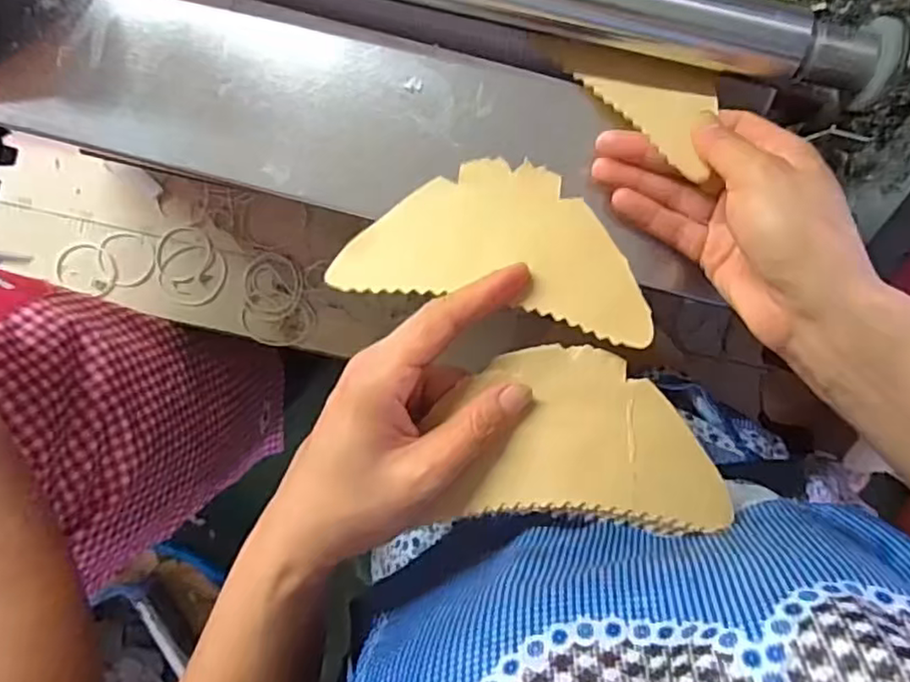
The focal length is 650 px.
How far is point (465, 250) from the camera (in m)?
0.31
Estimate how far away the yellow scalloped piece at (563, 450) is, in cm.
30.4
